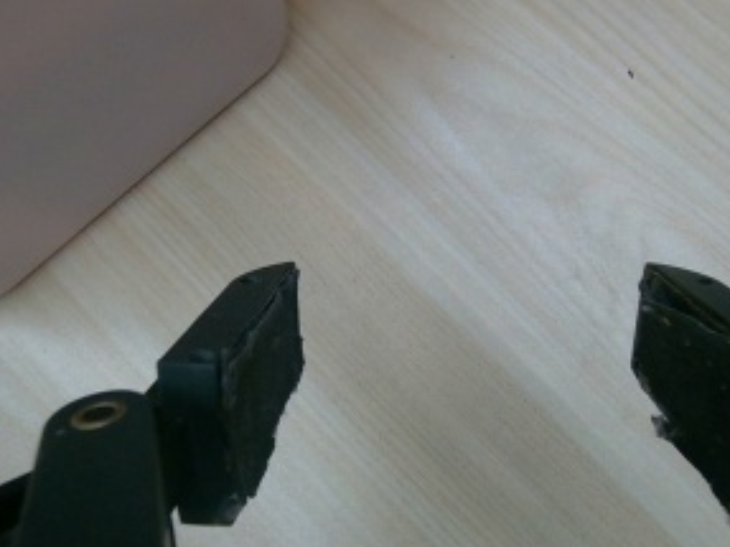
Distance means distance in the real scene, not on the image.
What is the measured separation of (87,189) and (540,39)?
15.9 cm

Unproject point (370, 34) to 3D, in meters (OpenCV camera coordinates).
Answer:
(0.002, -0.086, 0.198)

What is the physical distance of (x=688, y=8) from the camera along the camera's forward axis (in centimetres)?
19.2

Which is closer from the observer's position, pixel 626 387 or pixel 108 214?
pixel 626 387

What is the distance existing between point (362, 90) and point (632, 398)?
136mm

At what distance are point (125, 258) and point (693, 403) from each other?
6.61 inches

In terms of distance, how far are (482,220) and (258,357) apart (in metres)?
0.118

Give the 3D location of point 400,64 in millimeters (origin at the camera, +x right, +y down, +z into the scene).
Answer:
(13, -74, 195)

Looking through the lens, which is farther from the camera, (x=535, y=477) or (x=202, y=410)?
(x=535, y=477)

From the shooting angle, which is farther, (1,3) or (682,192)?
(682,192)

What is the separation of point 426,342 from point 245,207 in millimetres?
74

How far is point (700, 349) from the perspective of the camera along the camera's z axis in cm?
7.6

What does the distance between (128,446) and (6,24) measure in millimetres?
96

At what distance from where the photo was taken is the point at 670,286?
0.085 metres

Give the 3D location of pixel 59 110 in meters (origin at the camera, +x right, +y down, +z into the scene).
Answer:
(-0.074, -0.040, 0.141)

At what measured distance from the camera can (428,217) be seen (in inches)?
7.21

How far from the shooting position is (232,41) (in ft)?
0.550

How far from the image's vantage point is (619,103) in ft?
0.613

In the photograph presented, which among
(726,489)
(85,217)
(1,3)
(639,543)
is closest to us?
(726,489)

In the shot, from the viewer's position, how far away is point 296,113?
19.3 cm

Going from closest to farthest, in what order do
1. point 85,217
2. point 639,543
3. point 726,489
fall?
1. point 726,489
2. point 639,543
3. point 85,217

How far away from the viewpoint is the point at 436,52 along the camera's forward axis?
0.639 ft

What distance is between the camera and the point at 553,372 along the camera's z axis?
0.171 metres
